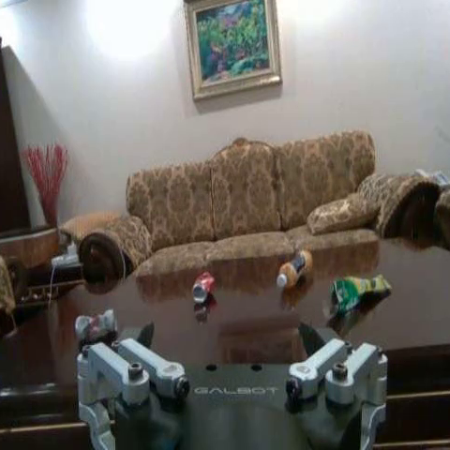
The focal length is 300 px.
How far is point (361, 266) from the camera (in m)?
1.15
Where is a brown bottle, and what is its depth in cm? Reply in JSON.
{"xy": [290, 272], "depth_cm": 103.8}
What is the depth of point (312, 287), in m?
1.05
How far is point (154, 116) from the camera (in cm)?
281.7
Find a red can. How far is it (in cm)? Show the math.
Position in the image: (204, 281)
Opposite edges: (194, 299), (210, 274)
Size in the image = sqrt((210 - 194)^2 + (299 - 274)^2) = 30 px
True size ≈ 10.5 cm
Distance from the camera = focal length * true size / size in the image = 300 * 10.5 / 30 = 105.0 cm
